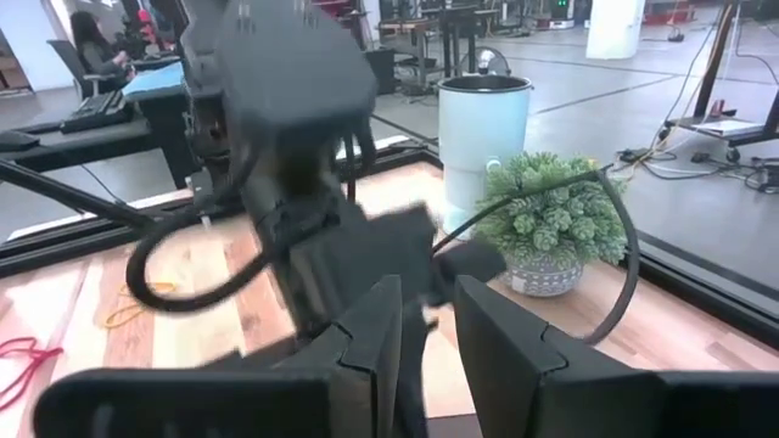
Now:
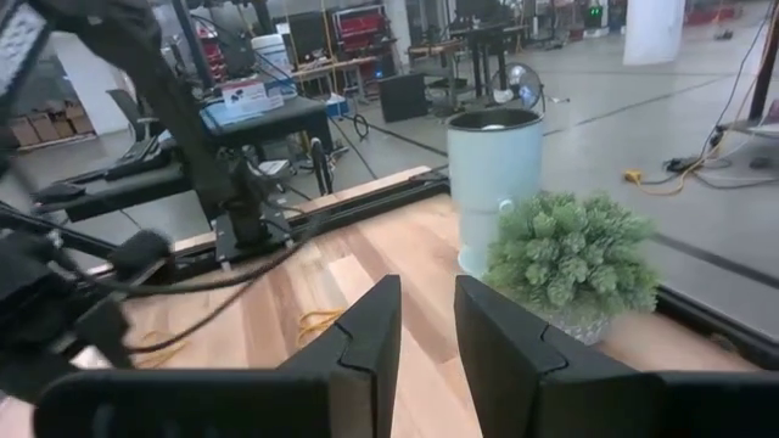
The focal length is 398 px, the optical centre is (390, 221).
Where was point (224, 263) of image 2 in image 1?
[204, 218]
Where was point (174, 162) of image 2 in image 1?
[139, 118]
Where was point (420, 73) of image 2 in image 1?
[390, 50]
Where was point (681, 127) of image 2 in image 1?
[634, 120]
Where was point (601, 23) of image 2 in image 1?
[567, 15]
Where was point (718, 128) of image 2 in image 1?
[667, 123]
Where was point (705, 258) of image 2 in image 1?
[648, 241]
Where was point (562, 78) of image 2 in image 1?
[528, 66]
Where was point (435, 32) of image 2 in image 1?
[406, 9]
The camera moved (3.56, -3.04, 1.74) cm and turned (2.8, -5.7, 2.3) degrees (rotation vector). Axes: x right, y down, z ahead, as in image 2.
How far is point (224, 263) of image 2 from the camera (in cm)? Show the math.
Match in image 1: (204, 218)
Lens distortion: small
Without the rotation = (204, 218) rotated by (-2.8, 5.7, -2.3) degrees = (250, 244)
Shift in x = 250 - 224 = 26 px
Pixels from centre = 250 - 390 = -140 px
Depth = (focal length · move right - pixels from centre · move ahead) / shift = (398 · 3.56 - (-140) · 1.74) / 26 = (1416.88 - (-243.6)) / 26 = 1660.48 / 26 = 63.9 cm
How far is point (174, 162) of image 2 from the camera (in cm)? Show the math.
Match in image 1: (139, 118)
Lens distortion: small
Without the rotation = (139, 118) rotated by (-2.8, 5.7, -2.3) degrees = (190, 152)
Shift in x = 190 - 174 = 16 px
Pixels from centre = 190 - 390 = -200 px
Depth = (focal length · move right - pixels from centre · move ahead) / shift = (398 · 3.56 - (-200) · 1.74) / 16 = (1416.88 - (-348)) / 16 = 1764.88 / 16 = 110.3 cm
